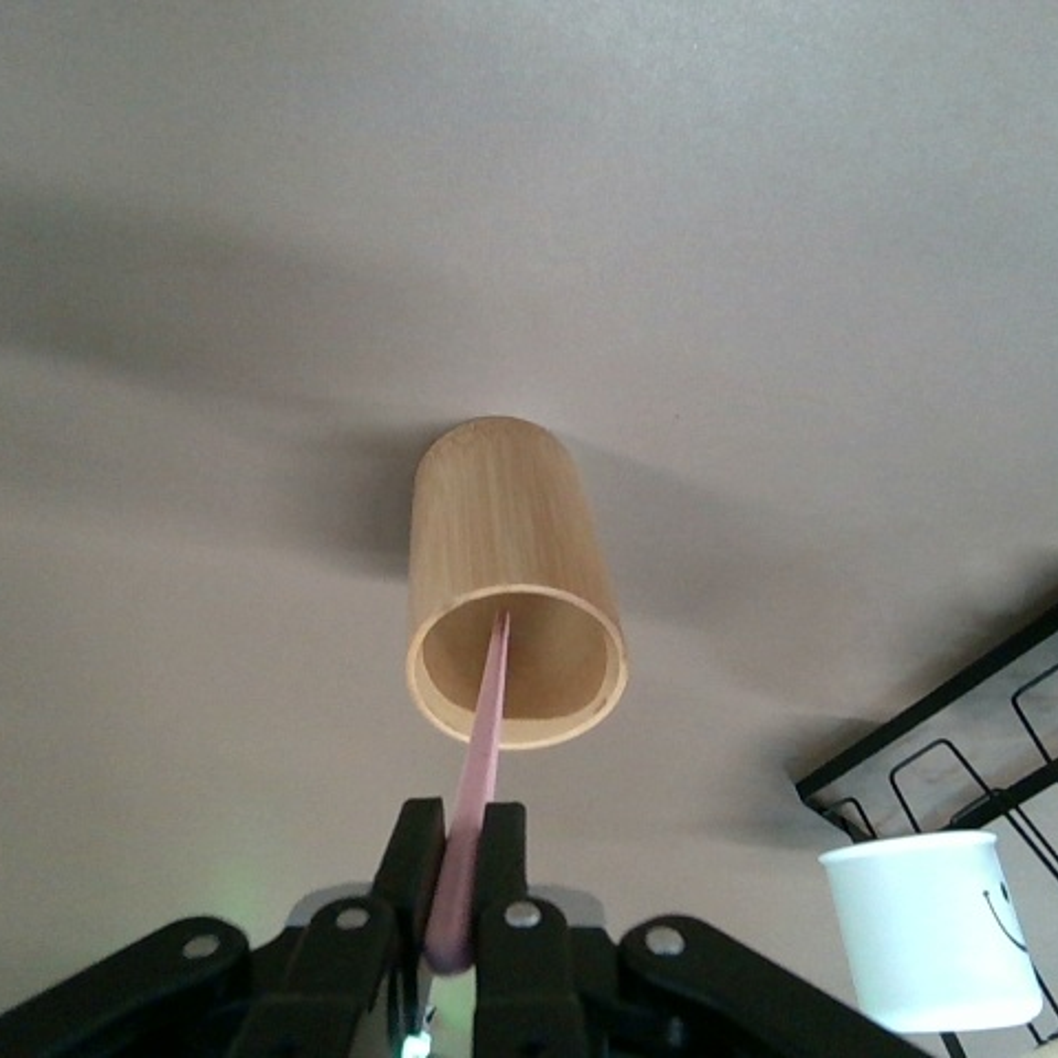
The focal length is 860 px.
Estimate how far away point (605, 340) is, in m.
0.366
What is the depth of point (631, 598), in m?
0.449
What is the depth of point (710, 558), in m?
0.438
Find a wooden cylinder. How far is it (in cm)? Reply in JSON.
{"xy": [501, 516], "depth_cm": 31.8}
